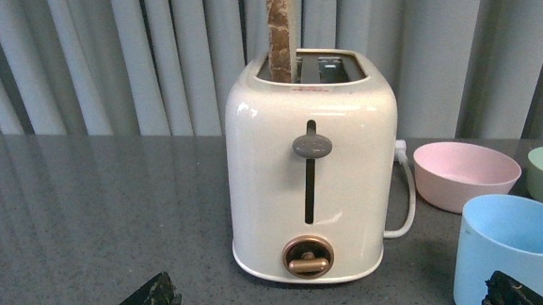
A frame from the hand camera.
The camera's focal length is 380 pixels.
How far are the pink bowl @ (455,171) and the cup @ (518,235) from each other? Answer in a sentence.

They're about 203 mm apart.

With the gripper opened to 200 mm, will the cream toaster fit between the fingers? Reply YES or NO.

YES

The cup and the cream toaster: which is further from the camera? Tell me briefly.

Probably the cup.

